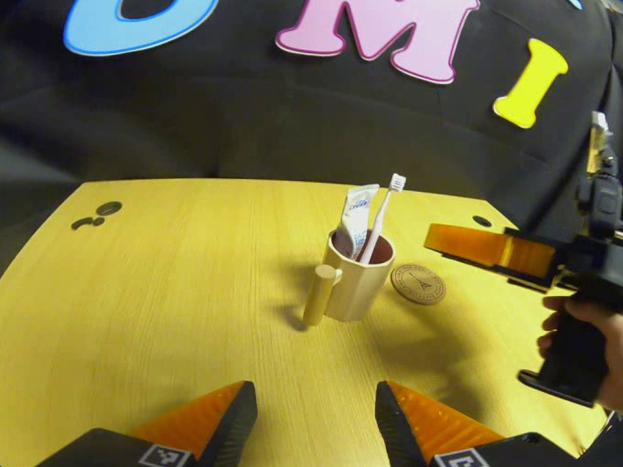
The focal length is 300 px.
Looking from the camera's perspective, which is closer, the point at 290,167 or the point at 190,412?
the point at 190,412

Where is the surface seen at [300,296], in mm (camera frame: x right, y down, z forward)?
(-14, 89, 357)

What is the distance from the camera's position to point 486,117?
535 mm

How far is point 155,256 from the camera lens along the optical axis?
37.2 cm

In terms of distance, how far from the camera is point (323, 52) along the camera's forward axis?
400 mm

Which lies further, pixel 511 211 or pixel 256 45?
pixel 511 211

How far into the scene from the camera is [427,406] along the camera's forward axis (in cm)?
10.3

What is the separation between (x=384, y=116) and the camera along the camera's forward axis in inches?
20.47

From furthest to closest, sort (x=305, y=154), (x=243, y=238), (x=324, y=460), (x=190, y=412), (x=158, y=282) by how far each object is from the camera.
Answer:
(x=305, y=154) → (x=243, y=238) → (x=158, y=282) → (x=324, y=460) → (x=190, y=412)

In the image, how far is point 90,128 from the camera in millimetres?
409

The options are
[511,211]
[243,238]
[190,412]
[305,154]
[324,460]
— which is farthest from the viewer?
[511,211]

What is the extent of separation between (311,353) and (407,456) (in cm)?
22.6

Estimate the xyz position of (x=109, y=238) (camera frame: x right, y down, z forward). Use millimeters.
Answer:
(-318, 2, 382)

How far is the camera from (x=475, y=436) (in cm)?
7.1

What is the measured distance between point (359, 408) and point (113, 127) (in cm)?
62.9

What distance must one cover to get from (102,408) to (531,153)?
1026 mm

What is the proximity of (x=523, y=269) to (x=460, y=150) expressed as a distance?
55.8cm

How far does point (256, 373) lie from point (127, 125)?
517 mm

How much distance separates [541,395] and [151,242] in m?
0.615

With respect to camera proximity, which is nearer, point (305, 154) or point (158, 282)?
point (158, 282)

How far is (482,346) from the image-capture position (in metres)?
0.317

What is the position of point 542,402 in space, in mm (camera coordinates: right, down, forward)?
(307, 246, 229)

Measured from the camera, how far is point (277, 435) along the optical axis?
0.198 metres
